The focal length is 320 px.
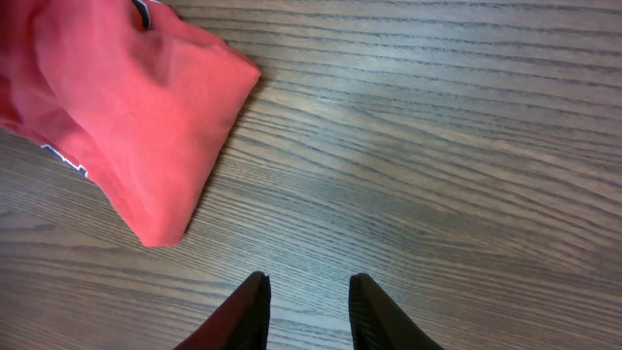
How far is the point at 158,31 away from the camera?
225 millimetres

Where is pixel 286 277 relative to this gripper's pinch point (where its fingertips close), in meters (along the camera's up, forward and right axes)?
(-0.049, 0.159, -0.018)

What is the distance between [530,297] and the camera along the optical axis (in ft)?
0.717

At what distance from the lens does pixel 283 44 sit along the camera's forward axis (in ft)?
0.713

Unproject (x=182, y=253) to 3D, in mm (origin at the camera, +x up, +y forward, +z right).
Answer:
(-68, 269, -108)

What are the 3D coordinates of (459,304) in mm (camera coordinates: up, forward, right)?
(-96, 230, 111)

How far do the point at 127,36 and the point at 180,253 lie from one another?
173mm

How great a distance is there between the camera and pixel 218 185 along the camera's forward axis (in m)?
0.249

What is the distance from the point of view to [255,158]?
23.8cm

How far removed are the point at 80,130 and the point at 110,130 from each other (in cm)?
3.8

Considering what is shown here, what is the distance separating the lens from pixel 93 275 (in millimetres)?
295

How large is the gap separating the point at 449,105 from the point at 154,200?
0.742 ft

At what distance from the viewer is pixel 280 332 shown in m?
0.266

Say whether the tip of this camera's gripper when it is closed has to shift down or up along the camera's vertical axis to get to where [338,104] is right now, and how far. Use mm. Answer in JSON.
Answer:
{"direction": "up", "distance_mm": 83}

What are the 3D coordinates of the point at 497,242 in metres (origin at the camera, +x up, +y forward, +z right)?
(-0.047, 0.215, 0.130)

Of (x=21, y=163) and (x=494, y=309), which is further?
(x=21, y=163)

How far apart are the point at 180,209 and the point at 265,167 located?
0.077m

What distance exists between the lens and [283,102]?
0.226 metres

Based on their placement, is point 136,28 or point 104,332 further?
point 104,332

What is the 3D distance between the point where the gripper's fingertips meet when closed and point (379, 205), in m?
0.142

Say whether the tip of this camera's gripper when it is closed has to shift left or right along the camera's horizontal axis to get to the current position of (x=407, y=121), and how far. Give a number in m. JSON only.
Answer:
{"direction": "right", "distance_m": 0.067}

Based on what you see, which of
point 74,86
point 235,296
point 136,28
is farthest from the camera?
point 74,86

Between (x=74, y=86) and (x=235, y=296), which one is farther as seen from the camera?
(x=74, y=86)

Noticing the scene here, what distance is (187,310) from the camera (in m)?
0.281

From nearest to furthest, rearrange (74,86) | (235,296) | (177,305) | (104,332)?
(235,296) < (74,86) < (177,305) < (104,332)

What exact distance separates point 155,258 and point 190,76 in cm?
16.3

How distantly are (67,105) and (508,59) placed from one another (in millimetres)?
322
